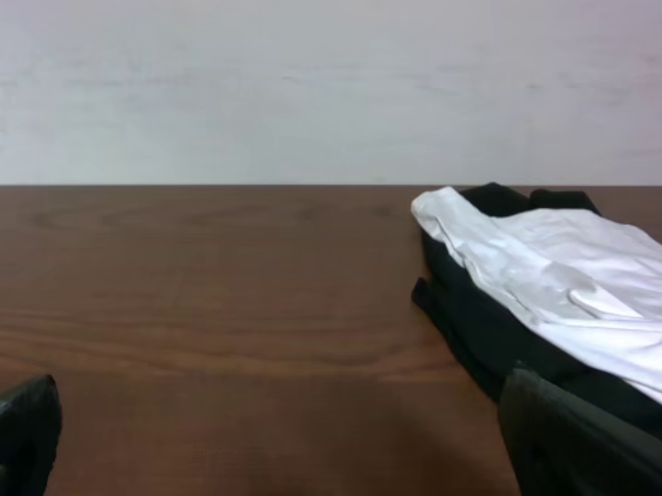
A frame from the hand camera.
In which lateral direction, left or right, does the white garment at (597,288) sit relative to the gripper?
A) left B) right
B)

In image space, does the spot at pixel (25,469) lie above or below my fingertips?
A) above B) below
B)

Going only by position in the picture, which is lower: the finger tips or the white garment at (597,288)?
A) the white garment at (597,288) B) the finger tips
B)

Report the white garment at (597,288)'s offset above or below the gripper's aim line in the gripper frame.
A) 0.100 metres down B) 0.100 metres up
A)

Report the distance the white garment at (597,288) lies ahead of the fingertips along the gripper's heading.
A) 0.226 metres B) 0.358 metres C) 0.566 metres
A)

